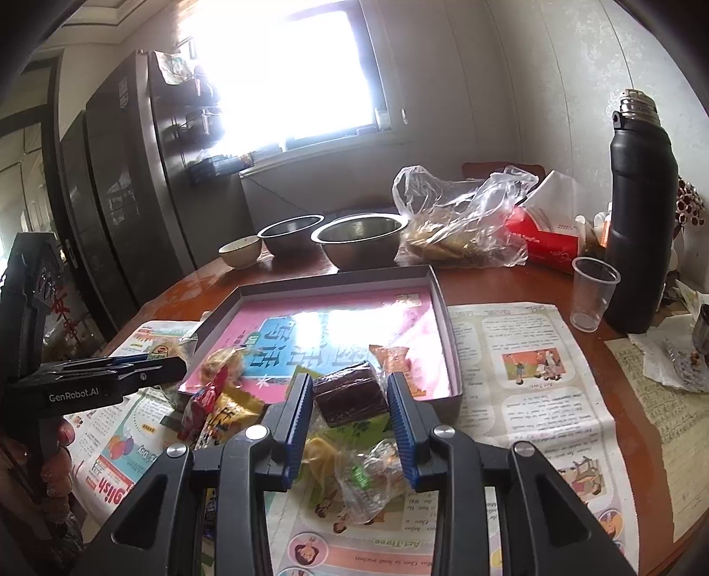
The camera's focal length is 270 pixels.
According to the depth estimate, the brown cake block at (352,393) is 113 millimeters from the camera.
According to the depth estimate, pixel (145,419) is 236 millimeters from the camera.
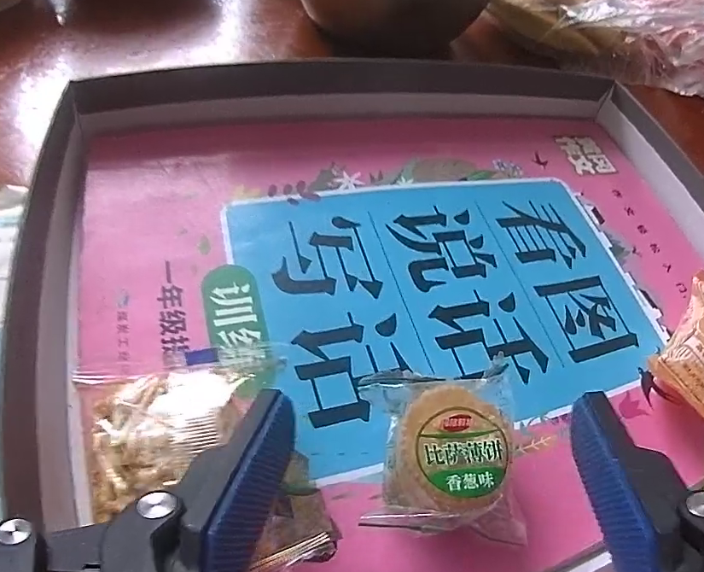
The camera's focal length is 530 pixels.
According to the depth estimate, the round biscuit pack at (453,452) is 133 millimeters from the camera.
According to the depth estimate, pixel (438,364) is 177 millimeters from the camera.
